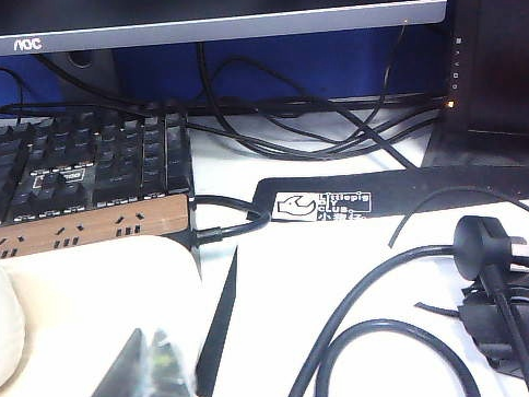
How far is it, along the gripper's heading, from the fingertips to the beige bowl at (95, 298)? Reply in plain English. The fingertips would draw even with the beige bowl at (95, 298) after a forward move of 5.6 inches.
hmm, the beige bowl at (95, 298)... left of my hand or right? Reply in plain English. To line up with the beige bowl at (95, 298), the gripper must shift left.
